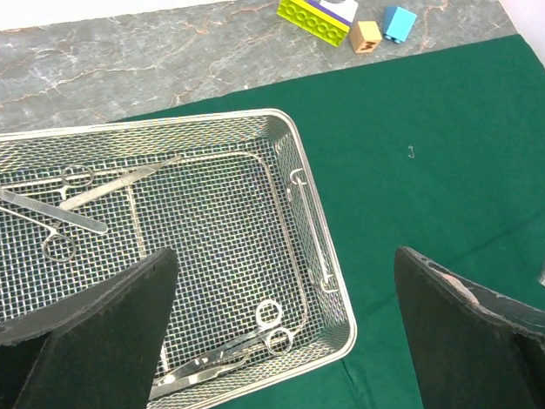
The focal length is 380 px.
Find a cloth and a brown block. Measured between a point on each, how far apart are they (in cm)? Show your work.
Cloth: at (460, 174), depth ≈ 53.6 cm
Brown block: at (366, 38), depth ≈ 50.9 cm
Offset in the image plane ≈ 23.0 cm
Depth offset = 53.6 - 50.9 = 2.7 cm
Distance = √(offset in the image plane² + depth offset²) = √(23.0² + 2.7²) = 23.2 cm
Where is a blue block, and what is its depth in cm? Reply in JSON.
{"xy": [399, 19], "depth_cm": 54.2}
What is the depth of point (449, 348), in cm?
9.8
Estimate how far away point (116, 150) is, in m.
0.366
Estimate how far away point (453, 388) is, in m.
0.096
